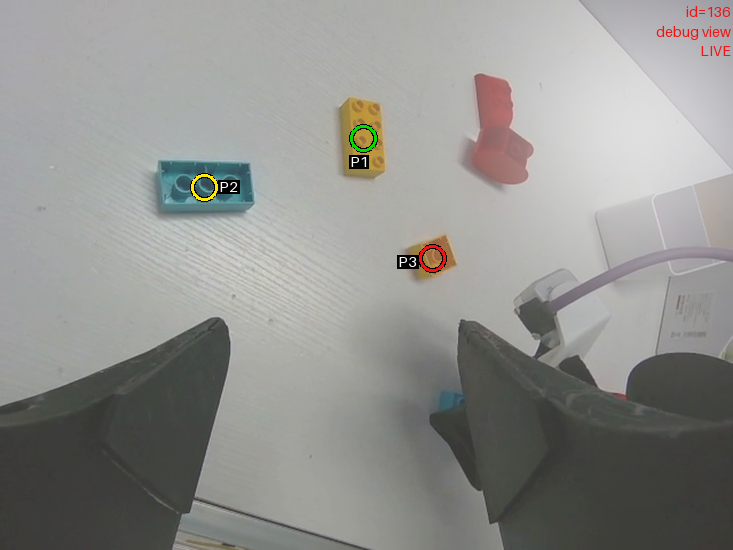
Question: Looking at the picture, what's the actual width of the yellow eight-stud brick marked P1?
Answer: 3.7cm.

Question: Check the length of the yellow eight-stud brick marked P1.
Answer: 6.8cm.

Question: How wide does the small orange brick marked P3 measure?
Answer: 3.9cm.

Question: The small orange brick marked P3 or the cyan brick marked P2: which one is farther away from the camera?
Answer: The small orange brick.

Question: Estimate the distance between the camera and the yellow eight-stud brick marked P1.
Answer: 38.3cm.

